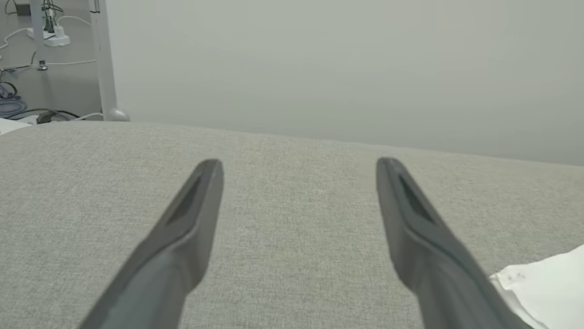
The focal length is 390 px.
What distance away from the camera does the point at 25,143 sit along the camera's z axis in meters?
0.414

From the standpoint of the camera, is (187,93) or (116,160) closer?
(116,160)

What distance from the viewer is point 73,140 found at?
41.9cm

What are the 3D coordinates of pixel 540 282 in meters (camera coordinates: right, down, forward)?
(0.190, 0.090, 0.303)

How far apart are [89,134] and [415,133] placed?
1.787 ft

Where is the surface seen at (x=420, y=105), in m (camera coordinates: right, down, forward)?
(0.229, -0.107, 0.695)

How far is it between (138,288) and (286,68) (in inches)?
24.69

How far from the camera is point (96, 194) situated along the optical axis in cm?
33.9

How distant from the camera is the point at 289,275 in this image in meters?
0.285

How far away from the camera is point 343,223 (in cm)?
33.7

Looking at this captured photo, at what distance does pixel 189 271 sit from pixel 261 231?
0.240 meters

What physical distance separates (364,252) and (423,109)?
459 millimetres

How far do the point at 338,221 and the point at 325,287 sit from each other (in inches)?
2.90

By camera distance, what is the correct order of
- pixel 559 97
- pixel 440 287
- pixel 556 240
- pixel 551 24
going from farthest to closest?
pixel 559 97, pixel 551 24, pixel 556 240, pixel 440 287

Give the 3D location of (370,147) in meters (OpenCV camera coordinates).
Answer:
(0.097, -0.022, 0.487)

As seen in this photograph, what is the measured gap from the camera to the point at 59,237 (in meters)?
0.293

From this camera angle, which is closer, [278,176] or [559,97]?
[278,176]

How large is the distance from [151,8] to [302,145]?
370 millimetres

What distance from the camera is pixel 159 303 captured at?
7.0cm

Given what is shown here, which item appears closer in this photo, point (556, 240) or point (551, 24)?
point (556, 240)

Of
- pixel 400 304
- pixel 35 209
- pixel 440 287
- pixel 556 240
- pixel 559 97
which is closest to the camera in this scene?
pixel 440 287

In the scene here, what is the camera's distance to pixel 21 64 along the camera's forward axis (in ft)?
4.758

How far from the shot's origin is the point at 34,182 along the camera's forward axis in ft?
1.144
